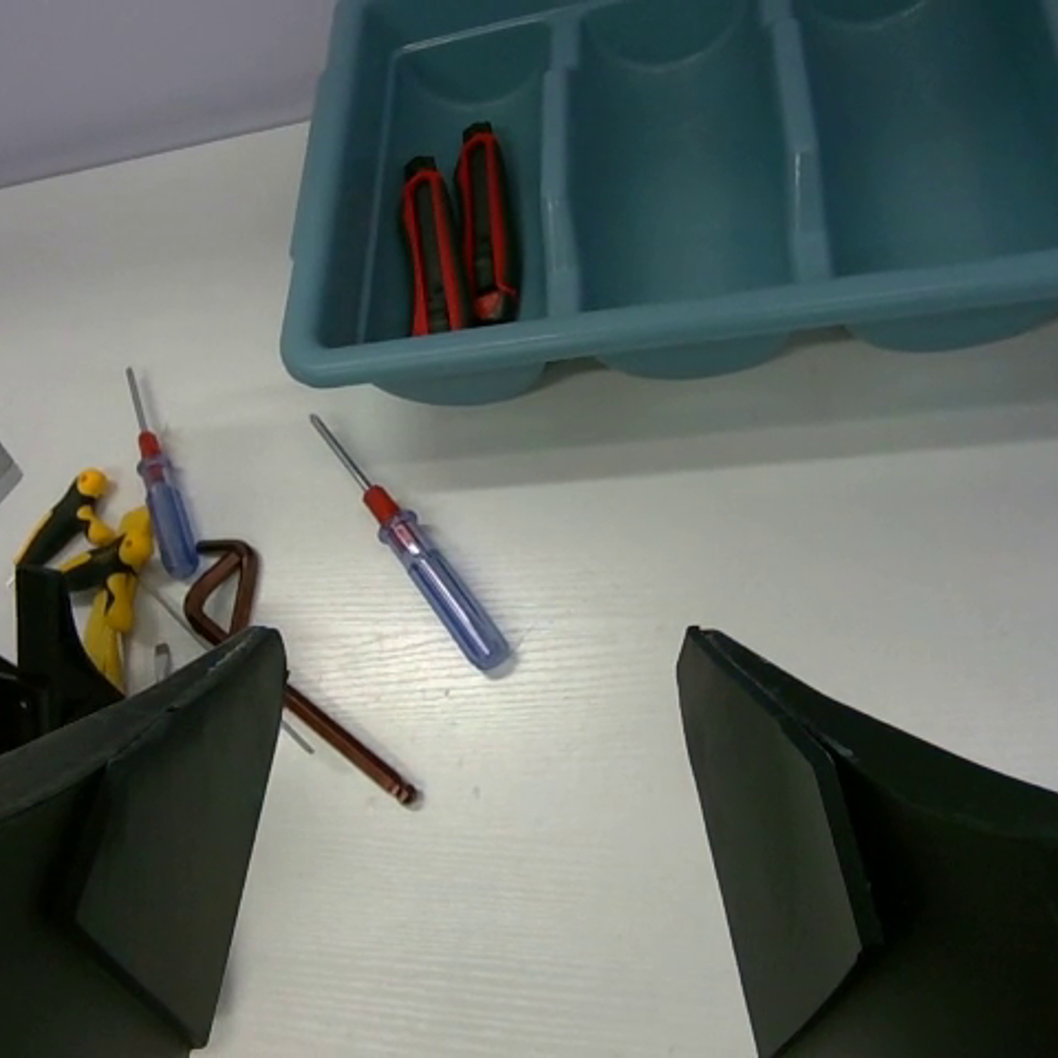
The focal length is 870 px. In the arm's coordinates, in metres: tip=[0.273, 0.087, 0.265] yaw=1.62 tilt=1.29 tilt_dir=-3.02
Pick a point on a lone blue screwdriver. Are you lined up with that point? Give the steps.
Lone blue screwdriver: pixel (441, 591)
Where the gripper would land if lowered vertically: (652, 814)
Gap right in the picture ≈ -0.094 m
Gap up in the picture ≈ 0.109 m
Picture right, in the arm's axes = (cos(yaw), sin(yaw)) = (cos(1.62), sin(1.62)) = (-0.049, 0.999)
Picture up, in the arm's axes = (-sin(yaw), cos(yaw)) = (-0.999, -0.049)
Move = gap right × picture right + gap up × picture up = -0.094 × (-0.049, 0.999) + 0.109 × (-0.999, -0.049) = (-0.104, -0.099) m
New position = tip + move = (0.273, 0.087) + (-0.104, -0.099) = (0.169, -0.012) m
Distance to move = √((-0.104)² + (-0.099)²) = 0.144 m
Lined up (within 0.02 m)? 0.144 ≥ 0.02, so no
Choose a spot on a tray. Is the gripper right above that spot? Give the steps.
Tray: pixel (706, 331)
Where the gripper would land if lowered vertically: (652, 814)
Gap right in the picture ≈ 0.048 m
Gap up in the picture ≈ 0.185 m
Picture right, in the arm's axes = (cos(yaw), sin(yaw)) = (cos(1.62), sin(1.62)) = (-0.049, 0.999)
Picture up, in the arm's axes = (-sin(yaw), cos(yaw)) = (-0.999, -0.049)
Move = gap right × picture right + gap up × picture up = 0.048 × (-0.049, 0.999) + 0.185 × (-0.999, -0.049) = (-0.187, 0.039) m
New position = tip + move = (0.273, 0.087) + (-0.187, 0.039) = (0.086, 0.126) m
Distance to move = √((-0.187)² + 0.039²) = 0.191 m
Lined up (within 0.02 m)? 0.191 ≥ 0.02, so no
